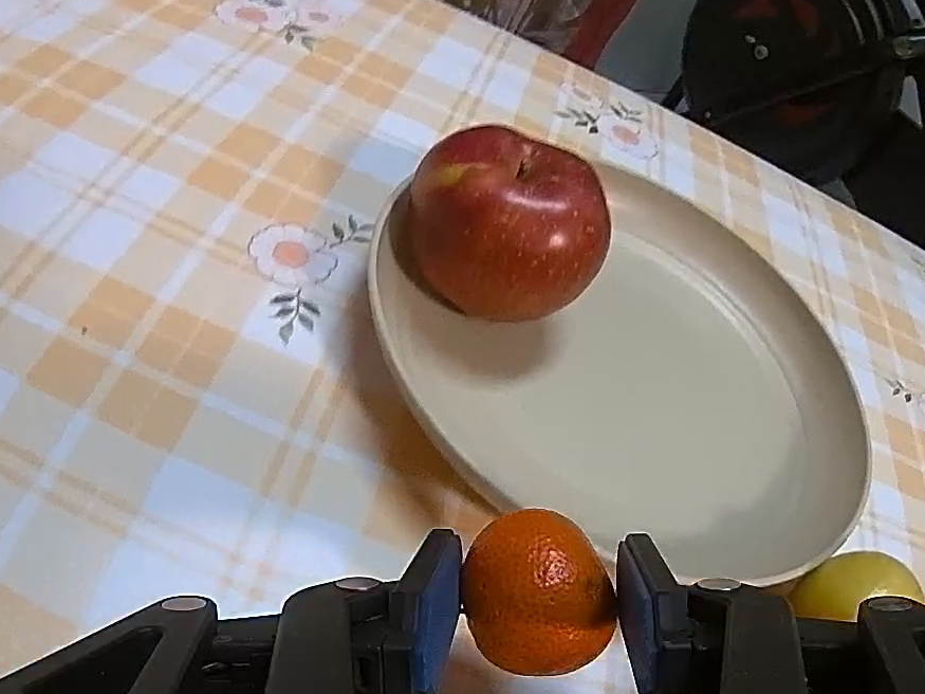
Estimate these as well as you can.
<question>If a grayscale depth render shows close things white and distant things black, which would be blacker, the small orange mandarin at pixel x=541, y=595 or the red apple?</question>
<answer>the red apple</answer>
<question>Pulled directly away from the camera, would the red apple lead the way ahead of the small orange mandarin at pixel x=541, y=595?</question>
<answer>yes</answer>
